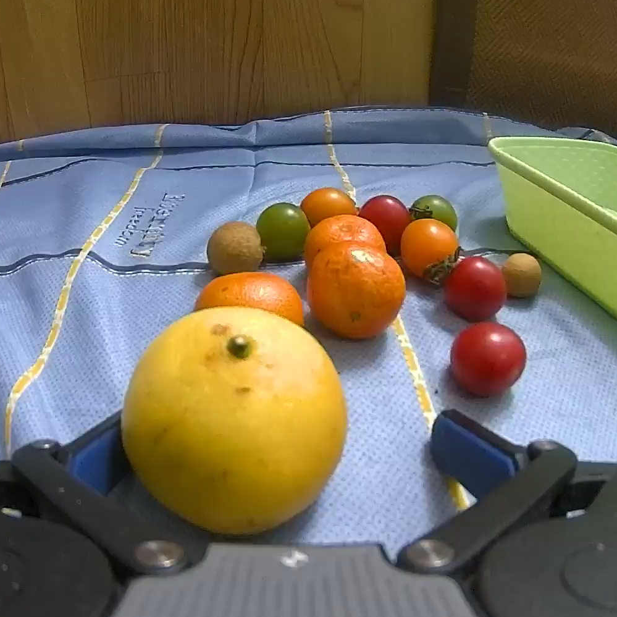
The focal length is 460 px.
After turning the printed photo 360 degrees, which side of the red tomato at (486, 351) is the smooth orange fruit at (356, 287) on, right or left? left
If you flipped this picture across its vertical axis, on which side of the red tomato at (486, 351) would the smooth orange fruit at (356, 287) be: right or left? right
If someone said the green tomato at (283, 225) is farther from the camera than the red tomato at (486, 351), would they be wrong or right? right
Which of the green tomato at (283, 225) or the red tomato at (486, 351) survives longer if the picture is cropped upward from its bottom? the green tomato
